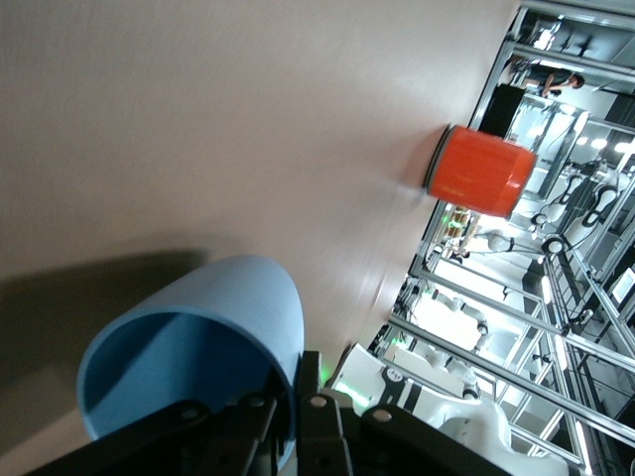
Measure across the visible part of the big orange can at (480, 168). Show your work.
Physical span ≈ 16.6 cm
Endpoints: (466, 207), (492, 136)
Span in pixels = sqrt((492 - 466)^2 + (207 - 136)^2) = 76 px
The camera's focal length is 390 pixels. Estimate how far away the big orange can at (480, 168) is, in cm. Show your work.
Distance from the camera = focal length * physical span / span in pixels = 390 * 16.6 / 76 = 85.2 cm
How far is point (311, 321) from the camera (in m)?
0.493
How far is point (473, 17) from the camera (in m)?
0.665
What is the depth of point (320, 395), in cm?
12.2
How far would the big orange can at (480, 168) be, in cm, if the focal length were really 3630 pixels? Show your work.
Distance from the camera = focal length * physical span / span in pixels = 3630 * 16.6 / 76 = 792.9 cm
